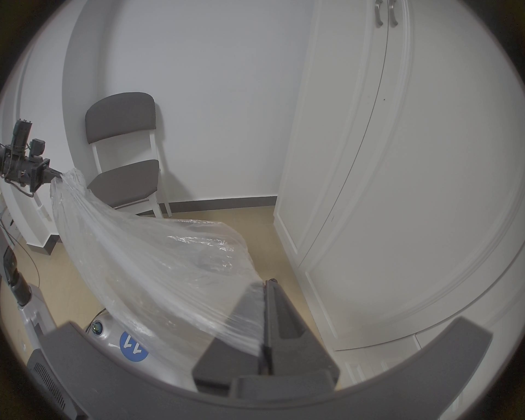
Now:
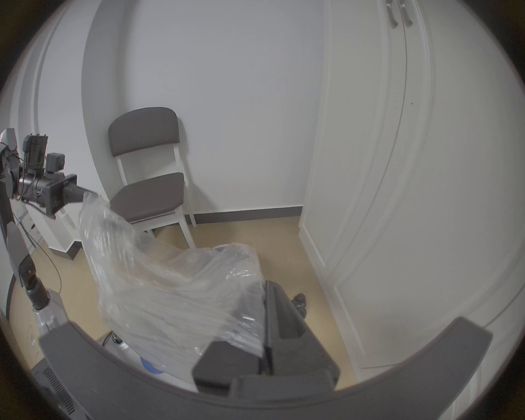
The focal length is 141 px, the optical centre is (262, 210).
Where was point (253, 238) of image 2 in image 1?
[229, 226]
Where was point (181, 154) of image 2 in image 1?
[157, 141]
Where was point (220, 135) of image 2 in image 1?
[197, 122]
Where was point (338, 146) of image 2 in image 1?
[311, 138]
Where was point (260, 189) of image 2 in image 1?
[236, 177]
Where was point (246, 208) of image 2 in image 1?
[221, 196]
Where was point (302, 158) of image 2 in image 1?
[278, 148]
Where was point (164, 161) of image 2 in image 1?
[139, 148]
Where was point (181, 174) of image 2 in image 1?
[156, 161]
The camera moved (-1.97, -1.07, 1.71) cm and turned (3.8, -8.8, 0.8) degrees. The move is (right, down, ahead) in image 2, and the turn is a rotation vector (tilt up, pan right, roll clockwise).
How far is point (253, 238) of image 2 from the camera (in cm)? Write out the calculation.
Match in image 1: (229, 226)
Lens distortion: small
Without the rotation = (229, 226) rotated by (-3.8, 8.8, -0.8) degrees = (251, 235)
Shift in y = 235 − 238 = -3 px, too small to triangulate
Estimated depth ≈ 92.9 cm
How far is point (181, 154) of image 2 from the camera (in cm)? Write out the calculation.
Match in image 1: (157, 141)
Lens distortion: too large to triangulate
Estimated depth ≈ 72.0 cm
